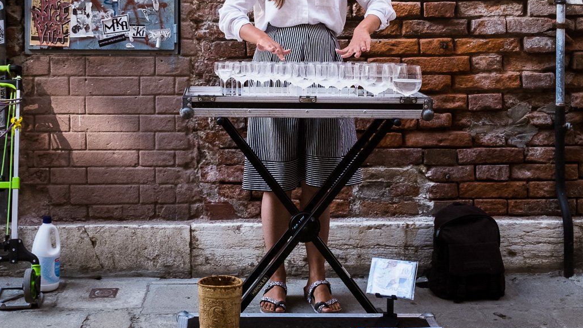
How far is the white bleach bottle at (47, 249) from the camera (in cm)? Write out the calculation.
Edges: (45, 215), (45, 291)
True size ≈ 39.4 cm
Size in the image = 291 - 215 = 76 px
Focal length ≈ 740 px
Distance from the camera = focal length · true size / size in the image = 740 · 39.4 / 76 = 383.6 cm
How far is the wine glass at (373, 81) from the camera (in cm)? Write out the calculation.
Edges: (375, 63), (375, 95)
True size ≈ 12.6 cm
Size in the image = 95 - 63 = 32 px
Distance from the camera = focal length · true size / size in the image = 740 · 12.6 / 32 = 291.4 cm
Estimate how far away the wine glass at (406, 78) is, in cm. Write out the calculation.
Edges: (405, 64), (405, 96)
True size ≈ 12.4 cm
Size in the image = 96 - 64 = 32 px
Distance from the camera = focal length · true size / size in the image = 740 · 12.4 / 32 = 286.8 cm
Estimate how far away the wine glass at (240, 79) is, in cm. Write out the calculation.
Edges: (243, 61), (237, 94)
True size ≈ 12.9 cm
Size in the image = √((243 - 237)² + (94 - 61)²) = 34 px
Distance from the camera = focal length · true size / size in the image = 740 · 12.9 / 34 = 280.8 cm
